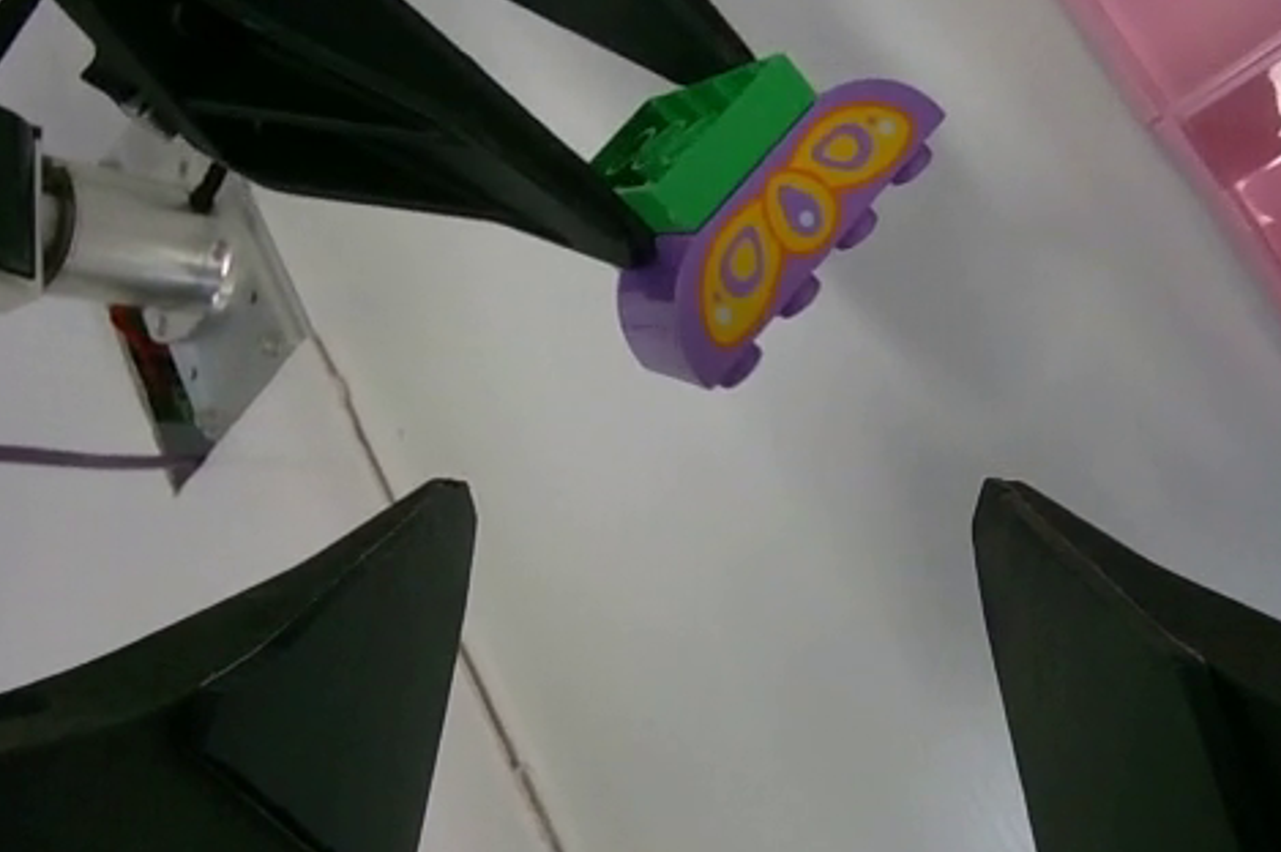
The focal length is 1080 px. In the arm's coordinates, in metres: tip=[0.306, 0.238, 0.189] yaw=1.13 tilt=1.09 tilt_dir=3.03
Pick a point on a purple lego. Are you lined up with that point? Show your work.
Purple lego: at (695, 309)
Where the gripper would land if it went straight down: (1084, 501)
Offset right in the picture ≈ -0.013 m
Offset up in the picture ≈ 0.030 m
Picture right, in the arm's axes = (cos(yaw), sin(yaw)) = (cos(1.13), sin(1.13)) = (0.427, 0.904)
Picture up, in the arm's axes = (-sin(yaw), cos(yaw)) = (-0.904, 0.427)
Move = offset right × picture right + offset up × picture up = -0.013 × (0.427, 0.904) + 0.030 × (-0.904, 0.427) = (-0.033, 0.001) m
Target = tip + move = (0.306, 0.238) + (-0.033, 0.001) = (0.273, 0.239) m
Length of the move = √((-0.033)² + 0.001²) = 0.033 m
Lined up (within 0.02 m)? 0.033 ≥ 0.02, so no
